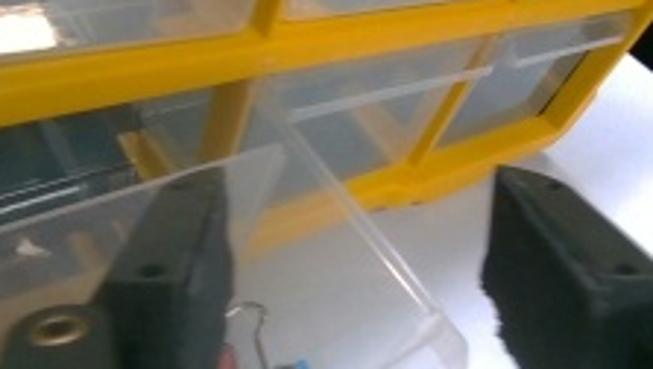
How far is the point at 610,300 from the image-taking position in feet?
0.238

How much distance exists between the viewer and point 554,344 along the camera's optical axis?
3.21 inches

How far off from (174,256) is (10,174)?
0.623ft

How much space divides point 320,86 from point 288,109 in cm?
1.4

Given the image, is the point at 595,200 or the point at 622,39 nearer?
the point at 622,39

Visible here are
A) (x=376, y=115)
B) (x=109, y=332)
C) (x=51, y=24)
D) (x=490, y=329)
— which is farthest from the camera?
(x=490, y=329)

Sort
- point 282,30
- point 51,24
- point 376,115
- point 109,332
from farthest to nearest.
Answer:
point 376,115 → point 282,30 → point 51,24 → point 109,332

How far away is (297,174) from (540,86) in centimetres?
22.7

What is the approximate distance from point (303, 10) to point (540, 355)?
0.429 ft

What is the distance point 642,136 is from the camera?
468 mm

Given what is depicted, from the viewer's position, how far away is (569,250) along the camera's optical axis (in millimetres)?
79

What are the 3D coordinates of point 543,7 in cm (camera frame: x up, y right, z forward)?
(7.4, 9.0, 26.9)

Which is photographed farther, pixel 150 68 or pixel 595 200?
pixel 595 200

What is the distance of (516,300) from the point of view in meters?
0.093

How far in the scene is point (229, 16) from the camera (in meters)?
0.172

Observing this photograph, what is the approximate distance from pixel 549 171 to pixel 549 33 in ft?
0.430

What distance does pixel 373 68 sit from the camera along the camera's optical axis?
0.220 meters

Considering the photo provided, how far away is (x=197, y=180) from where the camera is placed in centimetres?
9.7

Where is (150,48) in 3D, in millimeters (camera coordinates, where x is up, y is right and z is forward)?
(35, -45, 160)

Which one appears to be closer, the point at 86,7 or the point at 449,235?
the point at 86,7

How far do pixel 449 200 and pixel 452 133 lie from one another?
0.038 meters

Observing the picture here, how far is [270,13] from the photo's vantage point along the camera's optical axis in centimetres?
17.4

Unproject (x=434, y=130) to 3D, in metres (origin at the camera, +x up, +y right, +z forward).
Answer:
(0.026, 0.050, 0.301)
